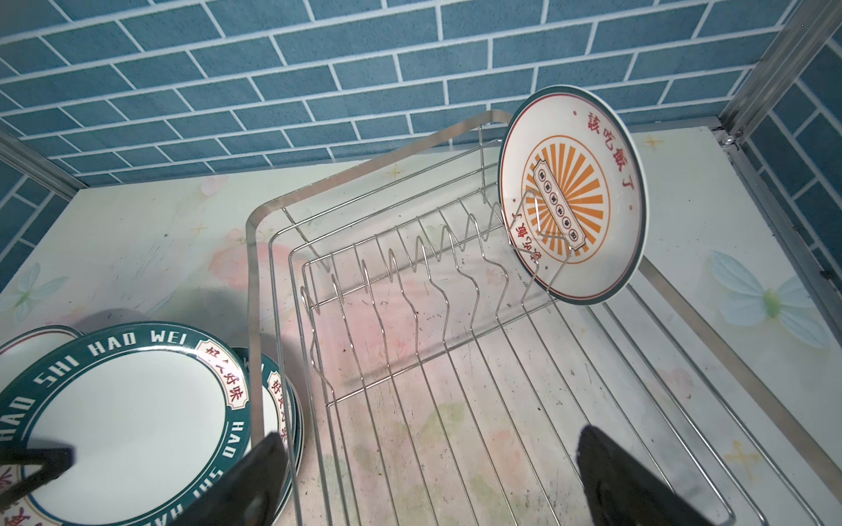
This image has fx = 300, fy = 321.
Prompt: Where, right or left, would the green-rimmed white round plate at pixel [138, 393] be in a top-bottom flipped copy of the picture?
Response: Left

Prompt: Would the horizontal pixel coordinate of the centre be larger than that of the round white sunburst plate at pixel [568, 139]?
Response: No

